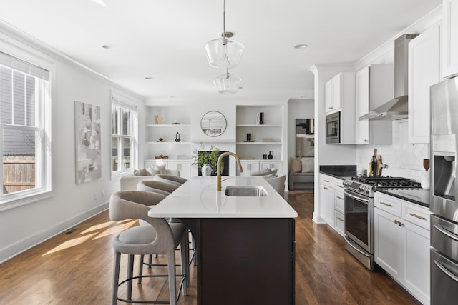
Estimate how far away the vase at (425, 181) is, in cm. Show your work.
Opposite edges: (425, 171), (425, 189)
Real span: about 16.9 cm
Span in pixels = 189 - 171 = 18 px
Focal length: about 300 px
Depth = focal length * real span / span in pixels = 300 * 16.9 / 18 = 281.7 cm
